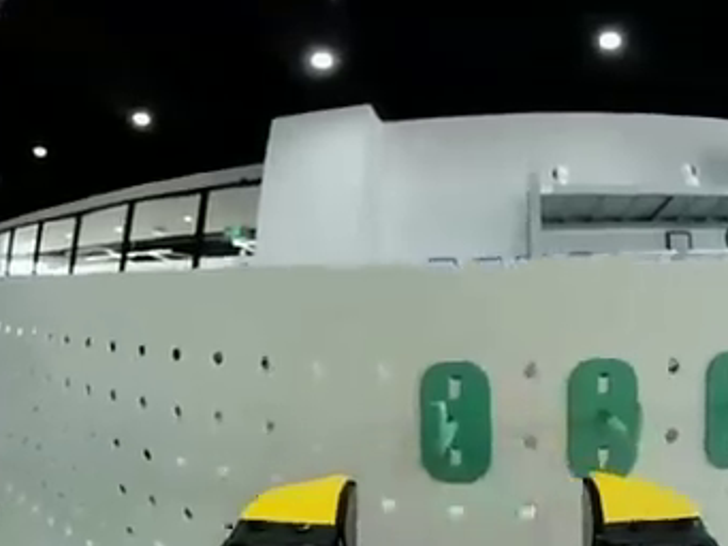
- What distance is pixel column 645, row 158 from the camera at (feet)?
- 7.5 feet
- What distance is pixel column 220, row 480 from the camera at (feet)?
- 0.6 feet
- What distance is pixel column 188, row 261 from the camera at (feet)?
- 12.6 feet
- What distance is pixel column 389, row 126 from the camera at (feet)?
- 9.4 feet
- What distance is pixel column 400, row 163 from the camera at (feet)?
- 9.1 feet
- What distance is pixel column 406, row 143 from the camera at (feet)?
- 9.1 feet
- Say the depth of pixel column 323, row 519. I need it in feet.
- 0.3 feet
